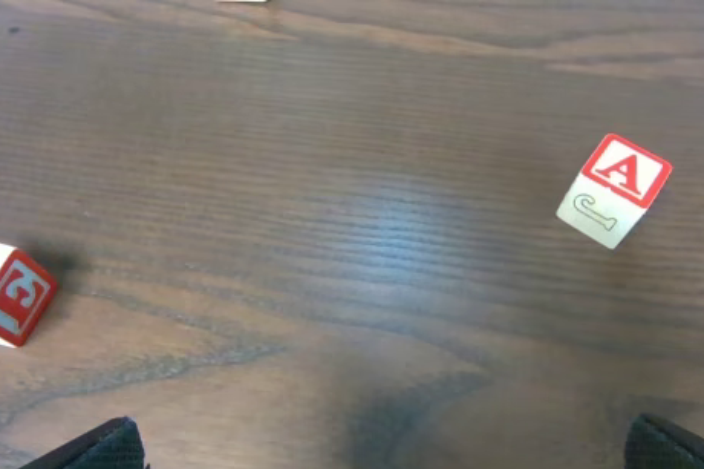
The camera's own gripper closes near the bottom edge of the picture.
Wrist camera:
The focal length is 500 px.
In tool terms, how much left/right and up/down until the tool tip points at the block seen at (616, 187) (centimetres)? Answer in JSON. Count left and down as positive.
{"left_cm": -9.4, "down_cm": -2.1}
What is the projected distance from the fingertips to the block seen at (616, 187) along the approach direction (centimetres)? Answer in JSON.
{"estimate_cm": 12.1}
